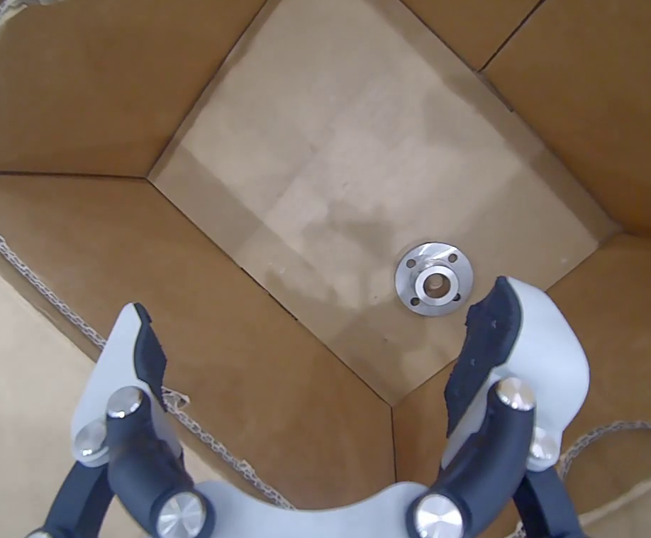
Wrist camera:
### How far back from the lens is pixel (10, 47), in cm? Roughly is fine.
approx. 13 cm

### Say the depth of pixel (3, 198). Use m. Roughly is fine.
approx. 0.15 m

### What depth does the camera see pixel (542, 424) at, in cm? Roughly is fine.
approx. 8 cm

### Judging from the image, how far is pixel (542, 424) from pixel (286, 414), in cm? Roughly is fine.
approx. 14 cm

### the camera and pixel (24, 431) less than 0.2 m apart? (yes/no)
yes

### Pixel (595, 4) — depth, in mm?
approx. 115 mm

